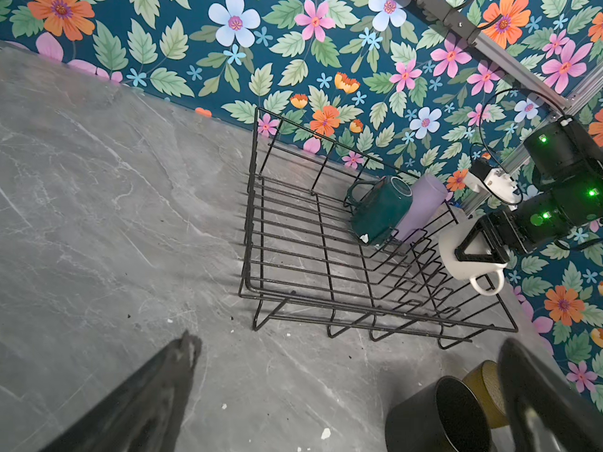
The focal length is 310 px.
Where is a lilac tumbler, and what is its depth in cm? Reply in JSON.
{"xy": [430, 192], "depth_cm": 60.6}
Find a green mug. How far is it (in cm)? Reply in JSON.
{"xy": [378, 212], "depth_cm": 55.6}
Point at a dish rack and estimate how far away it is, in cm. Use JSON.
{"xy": [328, 281], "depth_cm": 51.1}
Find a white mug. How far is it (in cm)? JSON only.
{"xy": [464, 270], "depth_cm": 49.9}
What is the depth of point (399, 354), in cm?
48.5
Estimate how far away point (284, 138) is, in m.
0.75
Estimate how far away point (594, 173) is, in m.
0.38
